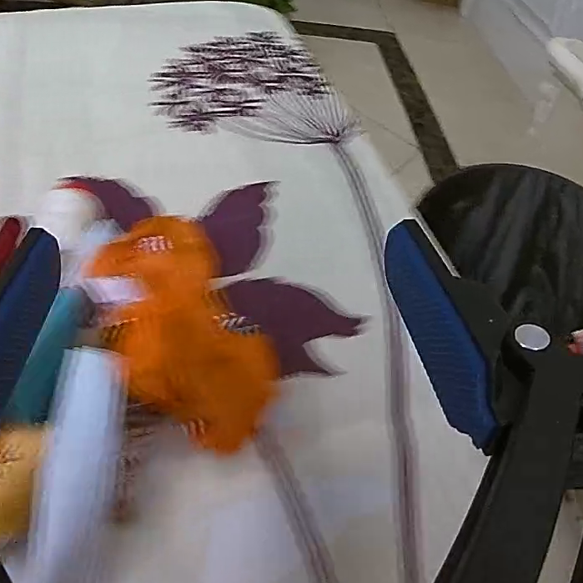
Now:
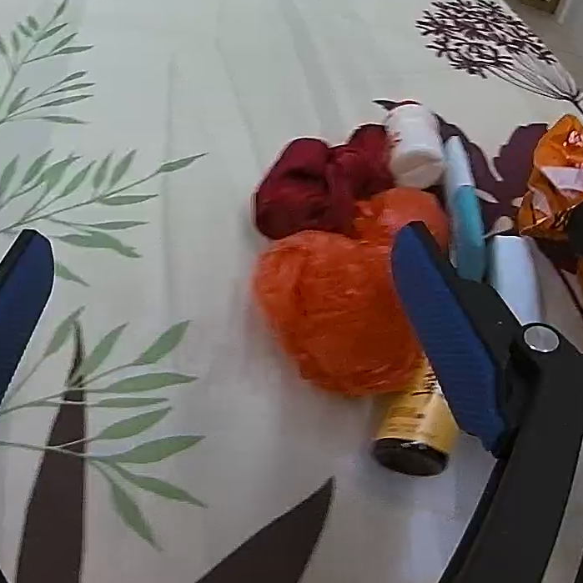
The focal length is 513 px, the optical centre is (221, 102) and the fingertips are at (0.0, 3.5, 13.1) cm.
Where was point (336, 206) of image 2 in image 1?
out of view
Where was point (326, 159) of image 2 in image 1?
out of view
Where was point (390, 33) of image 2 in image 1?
[113, 95]
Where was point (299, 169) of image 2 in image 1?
out of view
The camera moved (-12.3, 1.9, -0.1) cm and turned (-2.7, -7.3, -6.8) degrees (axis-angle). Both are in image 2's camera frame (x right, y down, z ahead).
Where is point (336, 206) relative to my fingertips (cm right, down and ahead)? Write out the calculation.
Same point in image 1: out of view, so can't triangulate
Estimated depth: about 15.7 cm
Right of the camera = (x - centre x) * depth / focal length = (336 - 221) * 15.7 / 513 = 3.5 cm
Down from the camera = (y - centre y) * depth / focal length = (206 - 102) * 15.7 / 513 = 3.2 cm
From the fingertips = (right, down, depth) - fingertips = (3.5, 3.2, 15.7) - (0.0, 3.5, 13.1) = (3.5, -0.3, 2.6) cm
If I closed now, would that point be between the fingertips? no
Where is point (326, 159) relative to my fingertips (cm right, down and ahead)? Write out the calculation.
Same point in image 1: out of view, so can't triangulate
Estimated depth: about 17.2 cm
Right of the camera = (x - centre x) * depth / focal length = (326 - 221) * 17.2 / 513 = 3.5 cm
Down from the camera = (y - centre y) * depth / focal length = (159 - 102) * 17.2 / 513 = 1.9 cm
From the fingertips = (right, down, depth) - fingertips = (3.5, 1.9, 17.2) - (0.0, 3.5, 13.1) = (3.5, -1.6, 4.1) cm
If I closed now, would that point be between the fingertips? no
